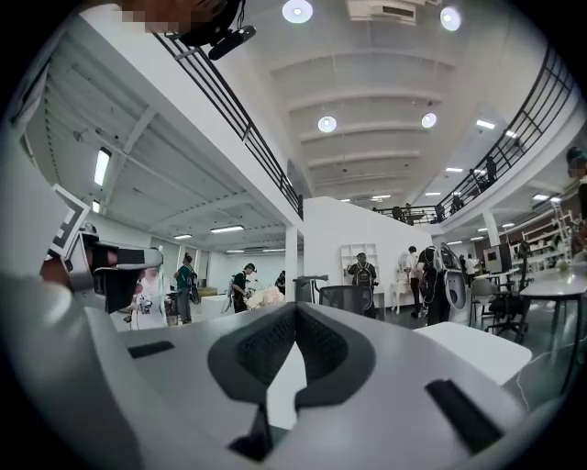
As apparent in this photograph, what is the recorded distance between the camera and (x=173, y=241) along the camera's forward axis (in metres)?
5.472

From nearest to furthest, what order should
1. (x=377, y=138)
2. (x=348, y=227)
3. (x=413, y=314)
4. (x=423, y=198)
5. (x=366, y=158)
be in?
(x=413, y=314) < (x=348, y=227) < (x=377, y=138) < (x=366, y=158) < (x=423, y=198)

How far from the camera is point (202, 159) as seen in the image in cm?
174.2

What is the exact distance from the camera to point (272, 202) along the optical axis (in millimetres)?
2602

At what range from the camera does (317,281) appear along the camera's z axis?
2864 millimetres

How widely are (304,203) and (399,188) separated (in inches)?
294.65

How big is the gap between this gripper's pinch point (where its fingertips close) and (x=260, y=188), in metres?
2.316

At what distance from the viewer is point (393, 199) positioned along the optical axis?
28.808 feet

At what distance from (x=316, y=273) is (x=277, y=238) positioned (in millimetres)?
2575

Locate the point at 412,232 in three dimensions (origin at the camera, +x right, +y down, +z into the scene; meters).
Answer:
(3.721, -0.061, 3.688)

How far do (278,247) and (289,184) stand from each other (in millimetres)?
3297

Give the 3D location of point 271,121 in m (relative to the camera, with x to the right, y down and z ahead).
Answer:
(-0.745, -3.345, 3.406)

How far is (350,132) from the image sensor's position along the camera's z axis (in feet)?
16.086

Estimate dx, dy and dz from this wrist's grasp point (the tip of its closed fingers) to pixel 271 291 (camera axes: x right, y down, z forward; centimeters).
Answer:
(-11.7, 22.7, 54.1)

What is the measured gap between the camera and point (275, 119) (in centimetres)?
334.6

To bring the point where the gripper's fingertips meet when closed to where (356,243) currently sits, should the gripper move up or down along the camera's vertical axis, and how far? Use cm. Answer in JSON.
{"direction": "down", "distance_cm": 22.2}

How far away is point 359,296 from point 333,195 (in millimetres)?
8735

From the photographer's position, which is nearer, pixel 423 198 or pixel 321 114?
pixel 321 114

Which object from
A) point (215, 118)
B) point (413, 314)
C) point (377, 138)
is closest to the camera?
point (215, 118)

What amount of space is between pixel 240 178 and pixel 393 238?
171.42 inches

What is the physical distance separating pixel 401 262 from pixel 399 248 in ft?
1.388

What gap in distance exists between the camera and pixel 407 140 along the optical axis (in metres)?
4.714

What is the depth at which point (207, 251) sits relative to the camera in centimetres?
681.8

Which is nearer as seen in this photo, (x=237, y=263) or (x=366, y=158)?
(x=366, y=158)

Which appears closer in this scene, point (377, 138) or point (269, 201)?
point (269, 201)

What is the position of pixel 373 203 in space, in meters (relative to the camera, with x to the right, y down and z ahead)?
(5.533, -2.233, 9.030)

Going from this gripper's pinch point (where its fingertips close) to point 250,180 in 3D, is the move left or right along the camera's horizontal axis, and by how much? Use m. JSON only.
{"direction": "left", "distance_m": 0.665}
